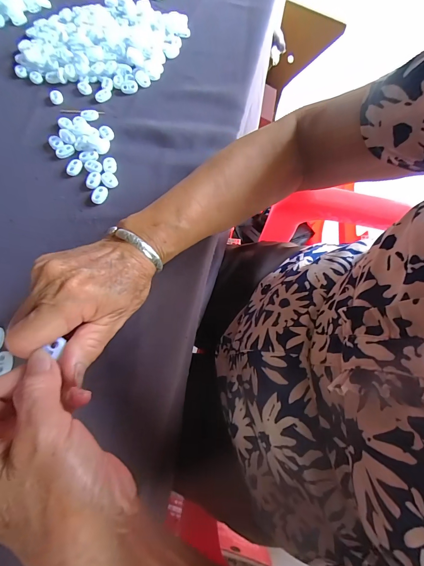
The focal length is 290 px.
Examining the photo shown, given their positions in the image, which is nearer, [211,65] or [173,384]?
[173,384]

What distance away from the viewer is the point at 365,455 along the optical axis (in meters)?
0.16

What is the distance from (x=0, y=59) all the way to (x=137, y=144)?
274 millimetres

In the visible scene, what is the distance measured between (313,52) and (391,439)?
1.25m

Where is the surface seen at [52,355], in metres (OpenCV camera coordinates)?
(-0.103, 0.046, 0.183)

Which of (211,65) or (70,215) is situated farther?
(211,65)

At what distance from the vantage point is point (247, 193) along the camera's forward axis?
11.18 inches

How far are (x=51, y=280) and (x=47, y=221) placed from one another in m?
0.17

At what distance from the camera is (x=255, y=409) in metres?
0.26

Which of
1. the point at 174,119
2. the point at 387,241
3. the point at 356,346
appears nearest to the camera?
the point at 356,346

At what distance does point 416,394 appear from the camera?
14.5cm

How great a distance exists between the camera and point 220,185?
27.2cm

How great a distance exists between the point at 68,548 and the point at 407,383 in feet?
0.57

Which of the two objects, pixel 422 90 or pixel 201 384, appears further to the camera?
pixel 201 384

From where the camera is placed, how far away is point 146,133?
363 mm

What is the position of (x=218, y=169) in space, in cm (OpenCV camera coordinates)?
(0.6, -10.8, 27.4)

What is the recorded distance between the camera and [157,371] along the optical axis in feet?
0.87

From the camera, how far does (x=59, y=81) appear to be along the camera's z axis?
400 mm

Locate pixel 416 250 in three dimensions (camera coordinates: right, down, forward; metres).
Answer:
(0.125, -0.020, 0.174)

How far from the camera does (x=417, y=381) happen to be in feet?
0.49

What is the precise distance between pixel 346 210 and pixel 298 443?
0.906 feet

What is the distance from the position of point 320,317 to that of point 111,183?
27.2 cm

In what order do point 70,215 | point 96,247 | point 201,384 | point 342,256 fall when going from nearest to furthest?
point 96,247 < point 342,256 < point 70,215 < point 201,384
